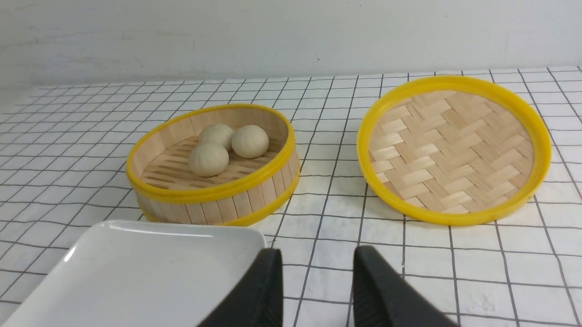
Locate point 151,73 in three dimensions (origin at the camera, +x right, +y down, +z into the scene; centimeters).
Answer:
(-33.2, -21.8, 92.7)

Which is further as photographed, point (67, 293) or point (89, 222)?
point (89, 222)

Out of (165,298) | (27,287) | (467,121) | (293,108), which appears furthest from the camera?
(293,108)

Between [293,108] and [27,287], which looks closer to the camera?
[27,287]

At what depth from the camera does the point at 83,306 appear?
1.396ft

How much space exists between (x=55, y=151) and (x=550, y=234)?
75.0 cm

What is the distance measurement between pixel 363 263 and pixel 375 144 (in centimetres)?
43.2

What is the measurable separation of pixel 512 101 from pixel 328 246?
29.4 cm

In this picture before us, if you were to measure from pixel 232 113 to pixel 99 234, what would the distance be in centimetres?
25.7

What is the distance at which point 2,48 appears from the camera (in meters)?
0.991

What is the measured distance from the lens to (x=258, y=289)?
0.090m

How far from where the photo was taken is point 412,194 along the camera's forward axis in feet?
1.588

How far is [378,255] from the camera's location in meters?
0.106

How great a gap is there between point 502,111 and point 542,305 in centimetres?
25.3

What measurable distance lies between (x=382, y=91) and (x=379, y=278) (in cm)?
67.6

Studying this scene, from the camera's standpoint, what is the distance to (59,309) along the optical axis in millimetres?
426

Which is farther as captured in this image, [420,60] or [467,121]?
[420,60]

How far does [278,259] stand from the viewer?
10.8 cm

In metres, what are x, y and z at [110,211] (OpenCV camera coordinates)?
(-0.256, 0.055, 0.561)

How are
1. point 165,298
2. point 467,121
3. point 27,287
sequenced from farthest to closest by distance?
point 467,121
point 27,287
point 165,298

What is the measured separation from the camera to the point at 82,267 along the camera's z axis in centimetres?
46.8

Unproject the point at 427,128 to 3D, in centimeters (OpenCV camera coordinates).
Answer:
(16.6, -5.6, 53.7)

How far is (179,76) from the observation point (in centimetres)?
91.2
